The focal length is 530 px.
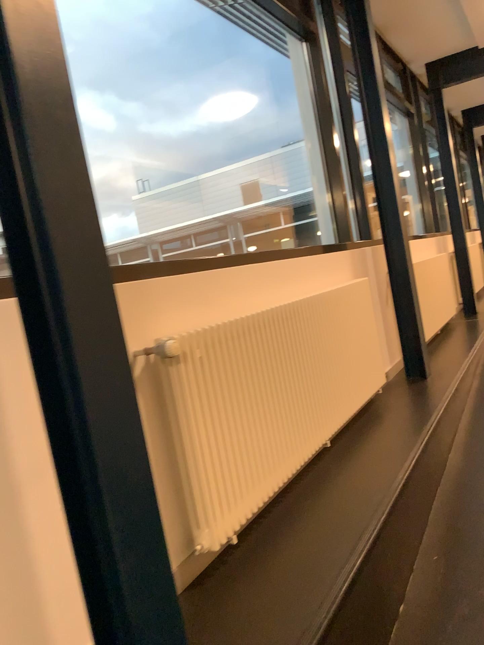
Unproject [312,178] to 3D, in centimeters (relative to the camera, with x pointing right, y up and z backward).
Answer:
(53, 102, -398)

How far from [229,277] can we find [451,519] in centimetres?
157

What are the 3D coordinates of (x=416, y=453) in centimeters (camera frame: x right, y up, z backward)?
(88, -70, -269)

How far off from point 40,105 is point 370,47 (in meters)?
3.50

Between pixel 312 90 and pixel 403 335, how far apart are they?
1.97 metres

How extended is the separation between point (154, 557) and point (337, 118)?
3505 millimetres

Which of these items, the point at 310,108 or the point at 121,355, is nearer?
the point at 121,355

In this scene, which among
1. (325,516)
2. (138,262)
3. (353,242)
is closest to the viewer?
(138,262)

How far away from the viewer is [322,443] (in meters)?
2.75

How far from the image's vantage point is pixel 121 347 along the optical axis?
4.17 ft

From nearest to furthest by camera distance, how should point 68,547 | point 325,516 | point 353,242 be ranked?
point 68,547
point 325,516
point 353,242

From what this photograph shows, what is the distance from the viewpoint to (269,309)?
7.89 feet

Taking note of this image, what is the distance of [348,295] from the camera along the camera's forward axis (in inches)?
131

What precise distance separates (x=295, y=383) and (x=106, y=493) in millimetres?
1397

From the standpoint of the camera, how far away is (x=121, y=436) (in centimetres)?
125

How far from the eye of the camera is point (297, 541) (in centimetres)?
195

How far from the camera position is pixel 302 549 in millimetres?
1886

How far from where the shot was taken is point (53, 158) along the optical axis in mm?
1214

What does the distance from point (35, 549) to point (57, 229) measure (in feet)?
2.67

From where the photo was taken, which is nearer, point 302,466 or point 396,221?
point 302,466

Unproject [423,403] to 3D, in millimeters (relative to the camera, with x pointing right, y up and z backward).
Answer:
(1179, -566, -3451)

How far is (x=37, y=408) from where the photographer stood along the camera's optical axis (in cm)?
135

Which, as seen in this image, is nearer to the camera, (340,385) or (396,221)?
(340,385)
